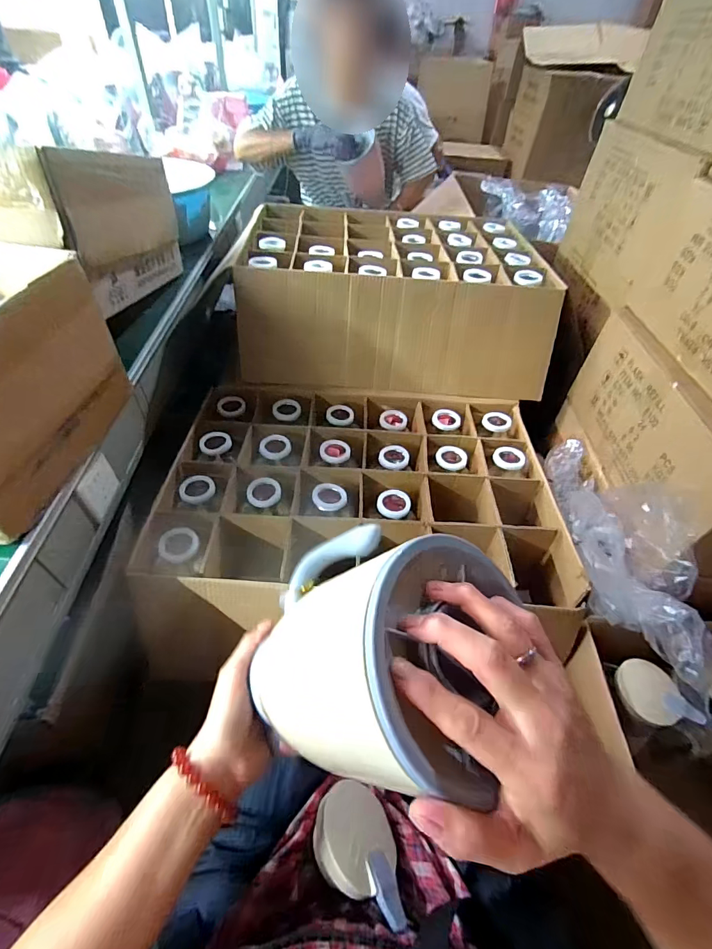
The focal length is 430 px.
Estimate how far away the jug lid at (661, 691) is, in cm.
60.8
